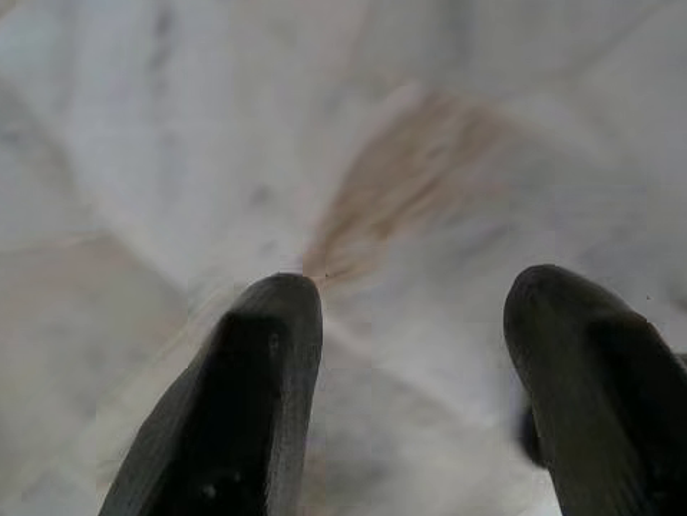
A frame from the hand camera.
**Judge whether pixel (88, 334) lies more than 190cm away from the camera. (Y/N)**
N

**Can you tell how far pixel (111, 6) is from the camera? Roughly is fine.**
86cm

**Camera-to-pixel (287, 2) range? Roughly is fine.**
80cm

**Guess how far pixel (372, 327) is from the lens. Roughly is fine.**
71cm

